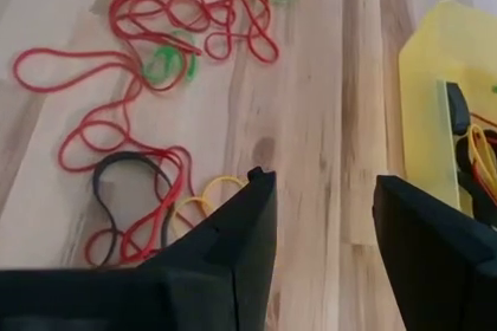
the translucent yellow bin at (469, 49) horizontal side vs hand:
Right
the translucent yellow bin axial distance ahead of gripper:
294 millimetres
